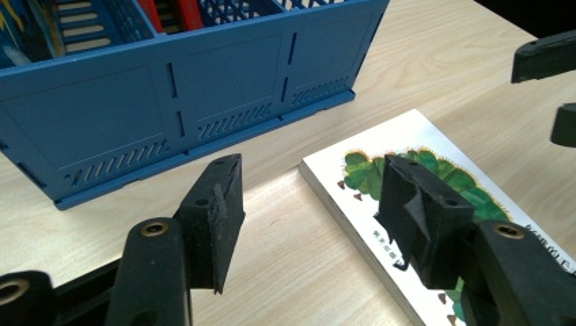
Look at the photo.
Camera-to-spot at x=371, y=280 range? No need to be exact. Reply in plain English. Estimated at 19cm.
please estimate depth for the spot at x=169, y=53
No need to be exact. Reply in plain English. Roughly 15cm from the viewpoint.
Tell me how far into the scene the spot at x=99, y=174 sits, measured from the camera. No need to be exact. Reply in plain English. Approximately 18cm.
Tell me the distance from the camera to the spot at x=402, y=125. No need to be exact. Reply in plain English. I'd estimate 25cm.
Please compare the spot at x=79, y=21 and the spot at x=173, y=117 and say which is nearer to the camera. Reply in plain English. That would be the spot at x=173, y=117.
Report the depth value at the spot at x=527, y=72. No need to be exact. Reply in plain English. Somewhere near 18cm.
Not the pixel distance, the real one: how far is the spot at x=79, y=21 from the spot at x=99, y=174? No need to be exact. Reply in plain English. It comes to 20cm.
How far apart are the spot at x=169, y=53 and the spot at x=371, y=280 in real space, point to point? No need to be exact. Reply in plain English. approx 18cm
